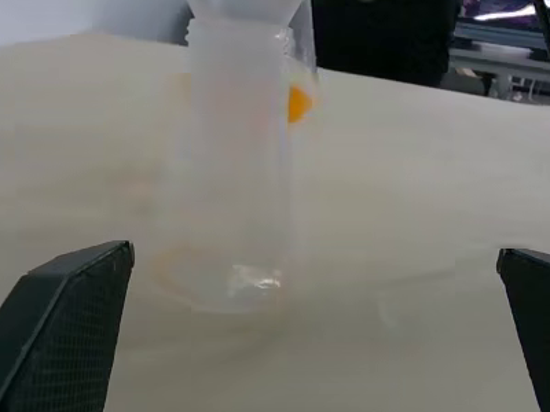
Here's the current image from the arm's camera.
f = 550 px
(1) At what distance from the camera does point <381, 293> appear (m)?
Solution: 0.300 meters
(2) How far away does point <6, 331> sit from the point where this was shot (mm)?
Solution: 65 millimeters
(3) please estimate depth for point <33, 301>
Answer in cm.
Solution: 7.0 centimeters
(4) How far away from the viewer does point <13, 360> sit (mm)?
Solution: 61 millimeters
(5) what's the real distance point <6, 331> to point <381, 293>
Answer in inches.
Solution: 10.0 inches
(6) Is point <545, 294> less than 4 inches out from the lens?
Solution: yep
